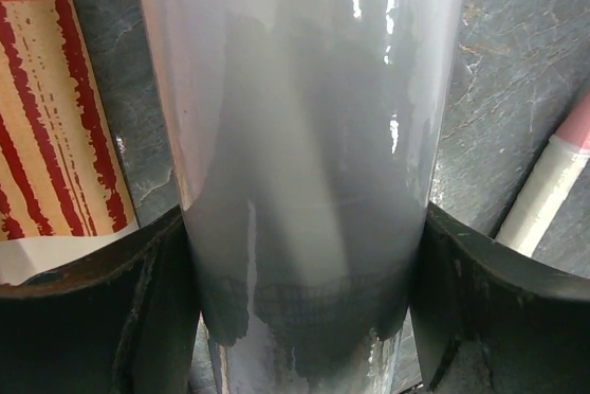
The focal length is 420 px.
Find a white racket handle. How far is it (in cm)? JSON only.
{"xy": [560, 164], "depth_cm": 25.7}
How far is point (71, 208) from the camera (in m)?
0.160
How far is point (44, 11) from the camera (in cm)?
12.8
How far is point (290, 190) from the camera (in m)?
0.080
